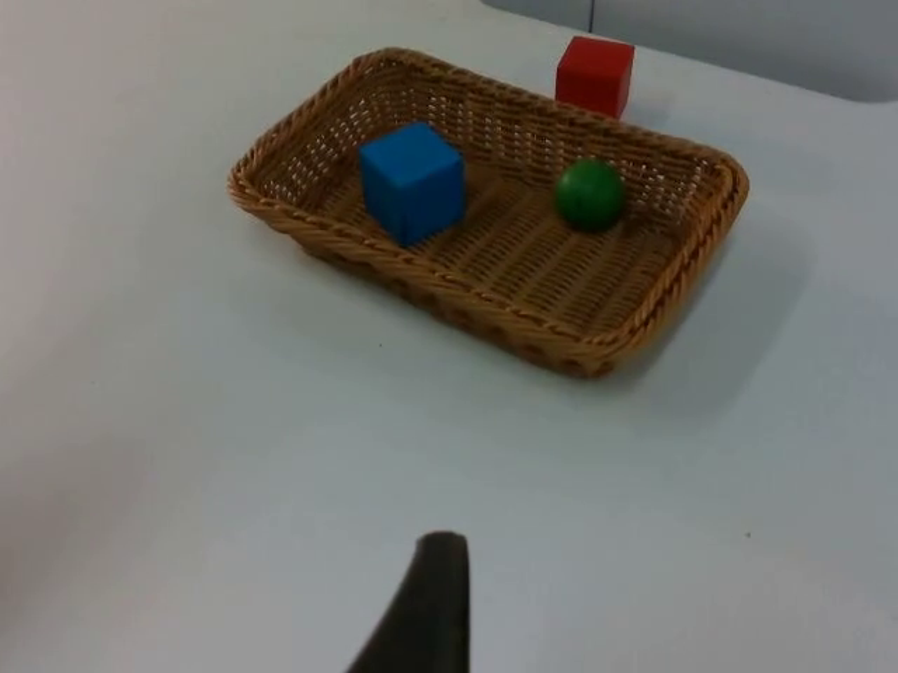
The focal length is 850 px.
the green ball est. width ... 4.3 centimeters
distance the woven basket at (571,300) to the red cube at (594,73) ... 20.7 centimeters
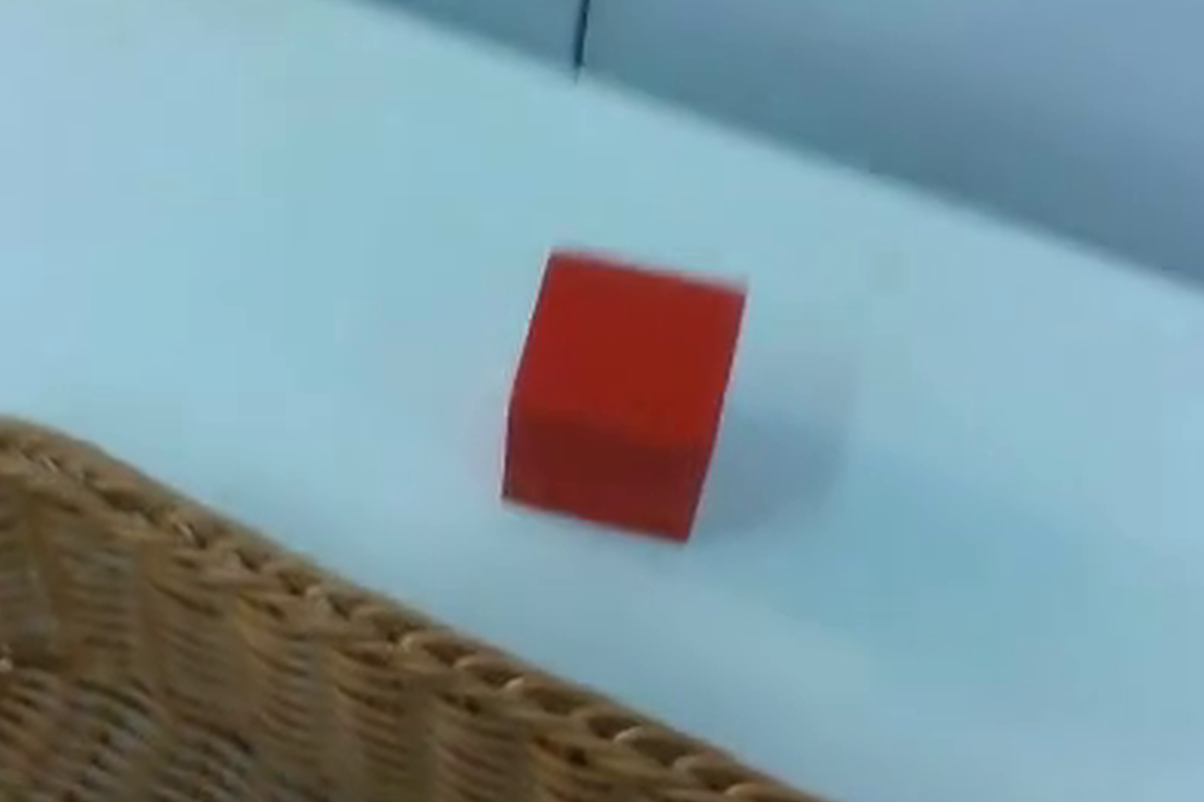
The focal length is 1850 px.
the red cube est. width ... 4.8 centimeters
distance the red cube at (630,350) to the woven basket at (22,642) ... 15.9 centimeters
